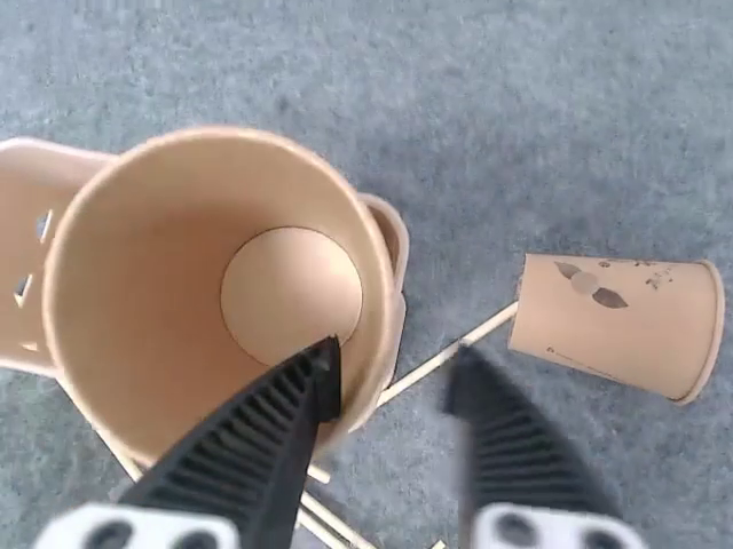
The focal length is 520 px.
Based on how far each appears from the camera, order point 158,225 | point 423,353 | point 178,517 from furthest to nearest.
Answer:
point 423,353 → point 158,225 → point 178,517

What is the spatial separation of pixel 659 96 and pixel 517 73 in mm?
87

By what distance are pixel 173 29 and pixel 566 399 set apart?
362 mm

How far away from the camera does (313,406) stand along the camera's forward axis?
0.114 meters

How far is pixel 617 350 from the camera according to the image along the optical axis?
0.821ft

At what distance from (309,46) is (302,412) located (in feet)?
1.032

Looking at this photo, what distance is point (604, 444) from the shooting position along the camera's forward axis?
291mm

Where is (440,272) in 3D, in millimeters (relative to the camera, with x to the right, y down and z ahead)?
(48, 2, 320)

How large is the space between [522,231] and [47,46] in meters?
0.369

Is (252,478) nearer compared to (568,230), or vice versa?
(252,478)

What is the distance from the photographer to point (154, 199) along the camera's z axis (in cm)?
15.5

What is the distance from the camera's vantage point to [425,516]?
0.973ft

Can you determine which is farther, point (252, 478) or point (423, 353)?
point (423, 353)

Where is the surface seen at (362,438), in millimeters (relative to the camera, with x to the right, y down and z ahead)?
(0, 100, 308)

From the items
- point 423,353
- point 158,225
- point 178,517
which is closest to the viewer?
point 178,517

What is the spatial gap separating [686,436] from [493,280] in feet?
0.439

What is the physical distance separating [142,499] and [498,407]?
66 millimetres

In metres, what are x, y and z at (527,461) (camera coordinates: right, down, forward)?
(0.028, 0.033, 0.089)

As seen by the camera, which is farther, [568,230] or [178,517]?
[568,230]

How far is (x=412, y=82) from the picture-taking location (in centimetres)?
34.5

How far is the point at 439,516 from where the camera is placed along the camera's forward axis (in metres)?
0.296

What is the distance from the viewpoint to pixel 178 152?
0.140m

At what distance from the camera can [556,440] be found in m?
0.094
